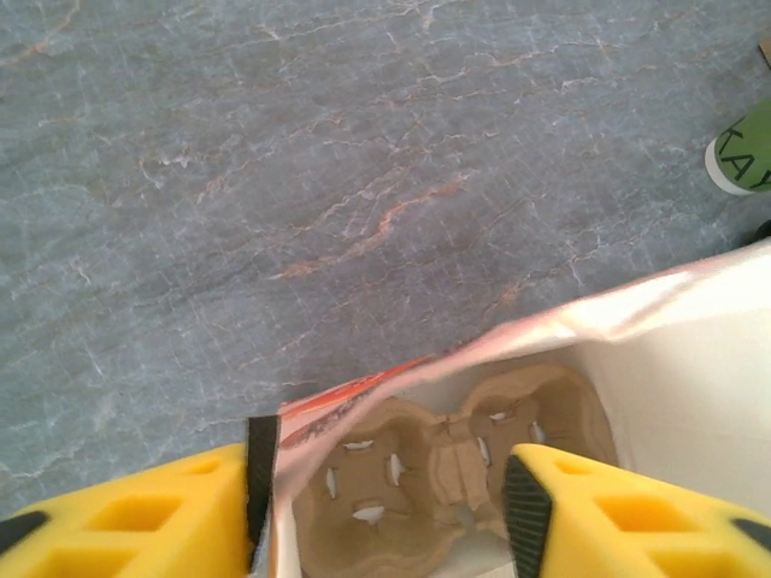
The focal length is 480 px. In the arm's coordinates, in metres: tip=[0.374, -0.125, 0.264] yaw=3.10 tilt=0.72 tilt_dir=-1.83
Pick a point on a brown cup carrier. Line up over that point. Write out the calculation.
Brown cup carrier: at (381, 505)
Going straight down, the gripper lands at: (325, 425)
Offset right in the image ≈ 0.038 m
Offset up in the image ≈ -0.053 m
Image right, in the arm's axes = (cos(yaw), sin(yaw)) = (cos(3.10), sin(3.10)) = (-0.999, 0.042)
Image up, in the arm's axes = (-sin(yaw), cos(yaw)) = (-0.042, -0.999)
Move = offset right · image right + offset up · image up = 0.038 · (-0.999, 0.042) + (-0.053) · (-0.042, -0.999) = (-0.036, 0.055) m
Goal = tip + move = (0.374, -0.125) + (-0.036, 0.055) = (0.338, -0.070) m
Length of the move = √((-0.036)² + 0.055²) = 0.066 m
Lined up before the move (within 0.02 m)? 0.066 ≥ 0.02, so no
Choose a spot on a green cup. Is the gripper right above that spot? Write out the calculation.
Green cup: at (737, 159)
Going straight down, the gripper lands at: (325, 425)
Offset right in the image ≈ 0.337 m
Offset up in the image ≈ 0.210 m
Image right, in the arm's axes = (cos(yaw), sin(yaw)) = (cos(3.10), sin(3.10)) = (-0.999, 0.042)
Image up, in the arm's axes = (-sin(yaw), cos(yaw)) = (-0.042, -0.999)
Move = offset right · image right + offset up · image up = 0.337 · (-0.999, 0.042) + 0.210 · (-0.042, -0.999) = (-0.345, -0.196) m
Goal = tip + move = (0.374, -0.125) + (-0.345, -0.196) = (0.029, -0.321) m
Length of the move = √((-0.345)² + (-0.196)²) = 0.397 m
Lined up (within 0.02 m)? 0.397 ≥ 0.02, so no
